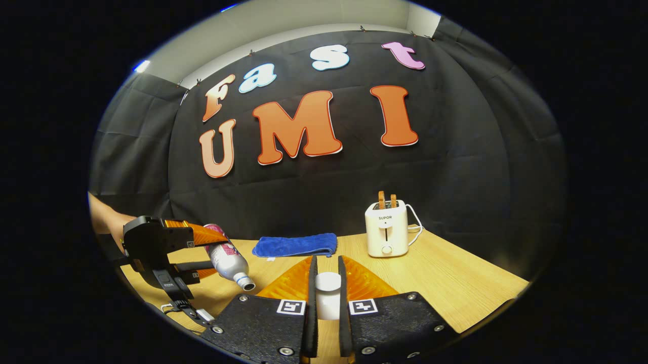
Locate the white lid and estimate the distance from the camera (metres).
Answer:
(328, 295), 0.087 metres

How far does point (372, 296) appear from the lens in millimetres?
73

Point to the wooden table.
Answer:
[455,282]

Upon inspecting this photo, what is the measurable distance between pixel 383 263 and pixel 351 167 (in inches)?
15.40

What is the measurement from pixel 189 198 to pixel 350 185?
37.74 inches

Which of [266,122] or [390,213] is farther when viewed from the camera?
[266,122]

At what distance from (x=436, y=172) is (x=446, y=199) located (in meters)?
0.134

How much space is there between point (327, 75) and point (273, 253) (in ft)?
2.933

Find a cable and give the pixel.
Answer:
[174, 306]

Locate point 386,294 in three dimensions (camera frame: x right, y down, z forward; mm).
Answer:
(37, 75, 72)

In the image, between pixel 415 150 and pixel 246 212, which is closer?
pixel 415 150

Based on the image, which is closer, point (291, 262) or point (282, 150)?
point (291, 262)

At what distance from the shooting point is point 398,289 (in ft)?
0.807

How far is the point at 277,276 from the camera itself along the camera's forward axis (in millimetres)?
385

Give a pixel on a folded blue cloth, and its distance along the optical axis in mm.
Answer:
(296, 244), 579 mm

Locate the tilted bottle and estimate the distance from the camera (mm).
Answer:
(228, 259), 210 mm

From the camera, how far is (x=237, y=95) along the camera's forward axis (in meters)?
0.677

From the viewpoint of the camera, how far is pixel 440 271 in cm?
24.8

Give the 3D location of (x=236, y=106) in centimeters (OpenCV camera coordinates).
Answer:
(-47.0, -48.1, 67.0)

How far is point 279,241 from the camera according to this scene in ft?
2.014

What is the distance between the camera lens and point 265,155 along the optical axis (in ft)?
2.082

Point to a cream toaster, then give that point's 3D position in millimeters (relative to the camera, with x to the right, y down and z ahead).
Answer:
[387,230], at (162, 129, 384)

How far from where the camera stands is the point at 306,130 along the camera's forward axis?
610mm
